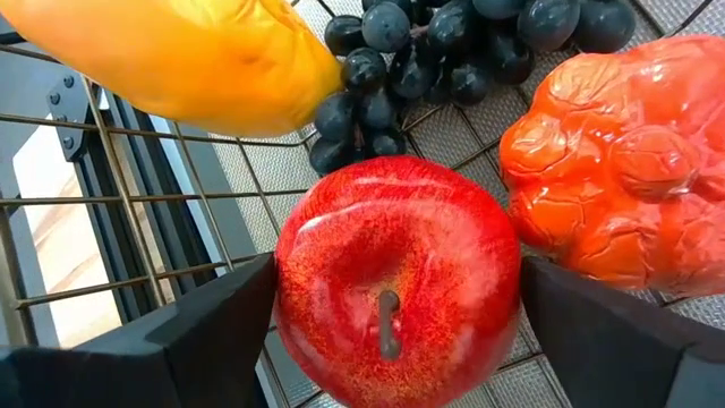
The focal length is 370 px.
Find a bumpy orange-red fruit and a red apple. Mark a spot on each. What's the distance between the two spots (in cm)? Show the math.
Bumpy orange-red fruit: at (623, 169), depth ≈ 10.2 cm
Red apple: at (397, 283), depth ≈ 10.0 cm
Offset in the image plane ≈ 7.1 cm
Depth offset = 10.2 − 10.0 = 0.2 cm
Straight-line distance = √(offset in the image plane² + depth offset²) = √(7.1² + 0.2²) = 7.1 cm
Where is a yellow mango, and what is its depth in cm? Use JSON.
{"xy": [181, 57], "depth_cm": 11.5}
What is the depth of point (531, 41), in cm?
12.9
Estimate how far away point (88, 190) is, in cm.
25.3
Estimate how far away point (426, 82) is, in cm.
14.7
